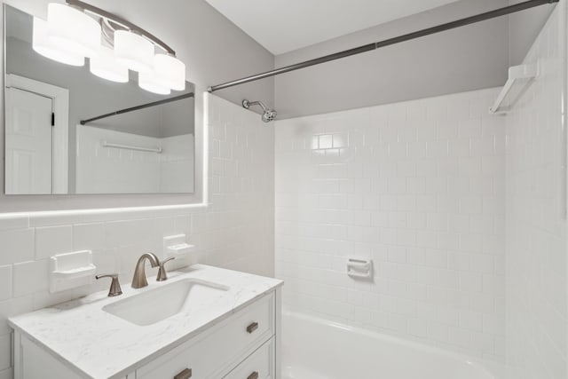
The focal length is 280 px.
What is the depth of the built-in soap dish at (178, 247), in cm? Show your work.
Opposite edges: (163, 246), (194, 246)
Real span ≈ 16.2 cm
Apparent span = 194 - 163 = 31 px
Distance from the camera = focal length × real span / apparent span = 280 × 16.2 / 31 = 146.3 cm
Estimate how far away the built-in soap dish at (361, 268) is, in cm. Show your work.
Opposite edges: (346, 268), (373, 268)
Real span ≈ 18.7 cm
Apparent span = 373 - 346 = 27 px
Distance from the camera = focal length × real span / apparent span = 280 × 18.7 / 27 = 193.9 cm
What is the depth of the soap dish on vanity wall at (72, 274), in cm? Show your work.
Opposite edges: (49, 271), (96, 271)
Real span ≈ 17.3 cm
Apparent span = 96 - 49 = 47 px
Distance from the camera = focal length × real span / apparent span = 280 × 17.3 / 47 = 103.1 cm
